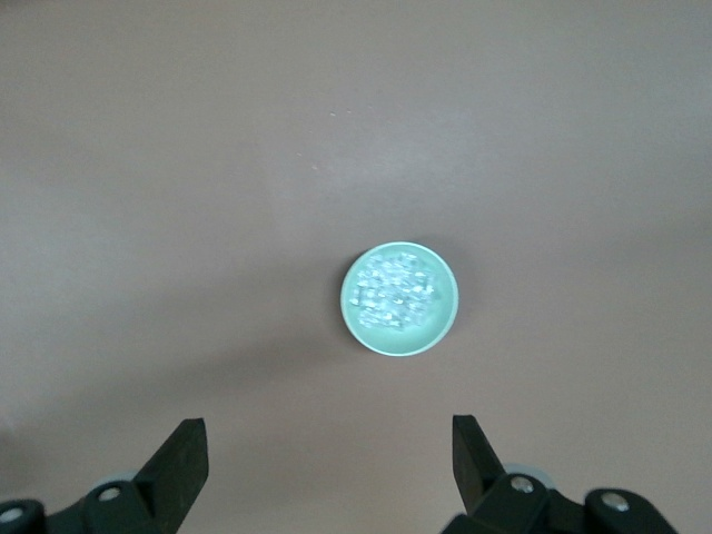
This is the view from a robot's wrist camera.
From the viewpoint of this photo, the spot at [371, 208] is 54 centimetres away.
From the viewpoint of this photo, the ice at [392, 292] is 53 centimetres away.
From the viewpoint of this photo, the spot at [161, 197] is 52 centimetres away.
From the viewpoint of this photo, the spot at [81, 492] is 56 centimetres away.
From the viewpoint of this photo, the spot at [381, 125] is 53 centimetres away.
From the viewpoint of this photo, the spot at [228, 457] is 57 centimetres away.
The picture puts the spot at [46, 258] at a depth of 52 centimetres.
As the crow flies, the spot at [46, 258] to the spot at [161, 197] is 16 centimetres.
